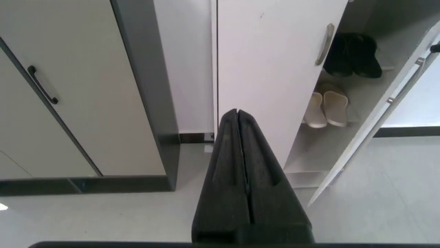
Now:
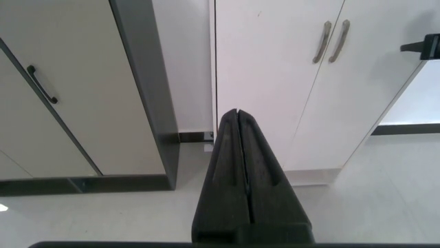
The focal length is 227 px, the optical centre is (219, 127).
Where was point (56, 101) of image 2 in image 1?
[56, 102]
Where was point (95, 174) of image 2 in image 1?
[96, 175]
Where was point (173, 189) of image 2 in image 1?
[173, 190]
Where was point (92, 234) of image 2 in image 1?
[92, 235]
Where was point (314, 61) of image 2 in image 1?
[316, 64]
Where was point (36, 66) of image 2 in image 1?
[37, 66]
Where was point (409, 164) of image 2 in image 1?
[410, 166]
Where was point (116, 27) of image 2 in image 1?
[117, 28]
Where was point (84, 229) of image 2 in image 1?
[83, 230]
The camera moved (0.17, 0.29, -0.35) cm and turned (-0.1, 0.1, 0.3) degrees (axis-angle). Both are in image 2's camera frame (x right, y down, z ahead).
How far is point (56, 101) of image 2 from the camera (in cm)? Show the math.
Match in image 1: (56, 102)
Lens distortion: small
Corrected for the turn = (56, 102) rotated by (0.1, -0.1, -0.3) degrees = (55, 102)
Disparity in x = 55 − 56 = -1 px, too small to triangulate
Estimated depth ≈ 55.8 cm
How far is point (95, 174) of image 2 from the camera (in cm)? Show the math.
Match in image 1: (96, 175)
Lens distortion: small
Corrected for the turn = (96, 175) rotated by (0.1, -0.1, -0.3) degrees = (96, 175)
Disparity in x = 96 − 95 = 1 px, too small to triangulate
Estimated depth ≈ 83.9 cm
